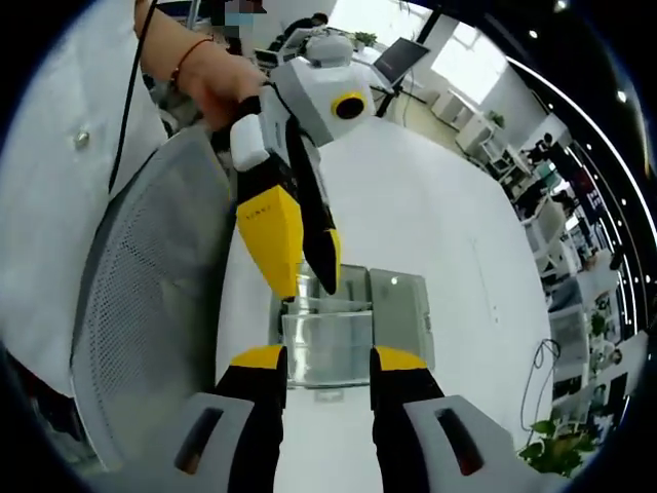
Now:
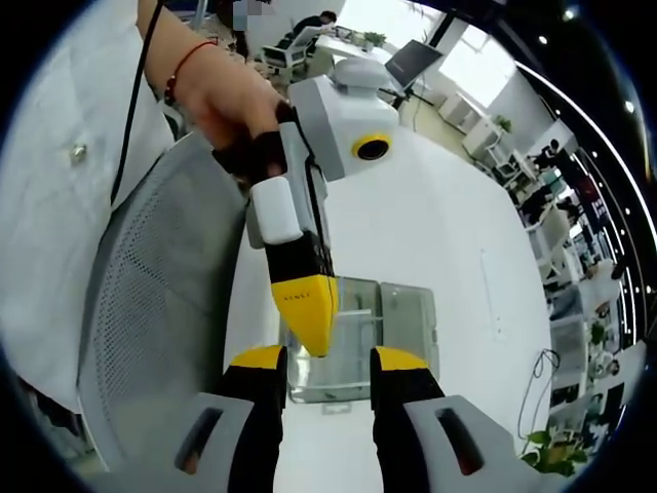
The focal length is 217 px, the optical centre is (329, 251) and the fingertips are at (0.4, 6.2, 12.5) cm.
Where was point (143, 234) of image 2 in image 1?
[139, 225]
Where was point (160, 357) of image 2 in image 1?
[155, 348]
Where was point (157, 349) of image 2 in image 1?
[152, 339]
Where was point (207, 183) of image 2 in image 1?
[201, 179]
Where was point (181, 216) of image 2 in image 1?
[175, 210]
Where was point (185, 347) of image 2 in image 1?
[180, 339]
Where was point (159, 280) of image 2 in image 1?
[155, 270]
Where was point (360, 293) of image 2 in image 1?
[351, 280]
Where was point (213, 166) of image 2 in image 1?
[206, 161]
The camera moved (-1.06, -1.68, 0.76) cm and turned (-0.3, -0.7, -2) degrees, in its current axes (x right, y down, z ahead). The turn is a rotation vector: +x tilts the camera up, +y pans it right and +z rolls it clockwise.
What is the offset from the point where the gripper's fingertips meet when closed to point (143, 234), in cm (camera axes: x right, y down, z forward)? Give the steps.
Match in image 1: (139, 225)
Lens distortion: too large to triangulate
Estimated depth: about 15.3 cm
Right of the camera: about -18.1 cm
Down from the camera: about -1.6 cm
Offset = (right, down, depth) - fingertips = (-18.1, -1.6, 15.3) - (0.4, 6.2, 12.5) = (-18.5, -7.8, 2.8) cm
Between the fingers? no
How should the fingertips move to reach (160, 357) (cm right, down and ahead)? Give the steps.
Match in image 1: (155, 348)
Lens distortion: too large to triangulate
Estimated depth: about 15.1 cm
Right of the camera: about -17.2 cm
Down from the camera: about 10.9 cm
Offset = (right, down, depth) - fingertips = (-17.2, 10.9, 15.1) - (0.4, 6.2, 12.5) = (-17.6, 4.7, 2.6) cm
Between the fingers? no
